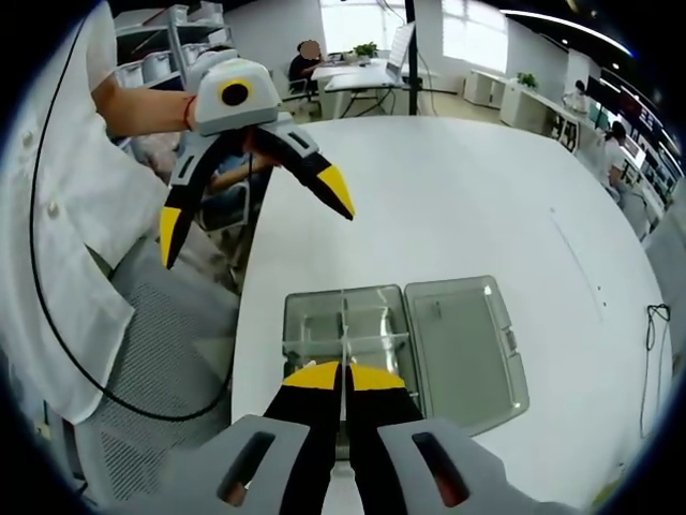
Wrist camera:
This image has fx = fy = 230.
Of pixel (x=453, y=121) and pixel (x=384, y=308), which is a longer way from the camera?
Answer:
Pixel (x=453, y=121)
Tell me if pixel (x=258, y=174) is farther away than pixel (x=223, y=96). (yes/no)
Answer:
Yes
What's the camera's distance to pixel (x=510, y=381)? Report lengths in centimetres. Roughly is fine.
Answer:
16 centimeters
